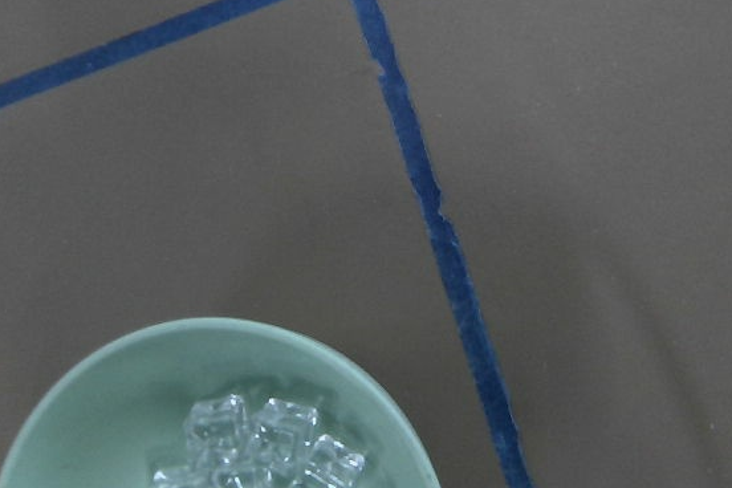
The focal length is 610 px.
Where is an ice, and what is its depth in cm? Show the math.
Position in the image: (283, 425)
Endpoints: (272, 469), (289, 402)
Apparent size = sqrt((289 - 272)^2 + (469 - 402)^2) = 69 px
Actual size: about 2.4 cm
Depth = focal length * actual size / apparent size = 610 * 2.4 / 69 = 21.2 cm
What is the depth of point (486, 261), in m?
0.222
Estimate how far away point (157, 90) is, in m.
0.246
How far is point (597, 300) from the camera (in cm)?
21.5
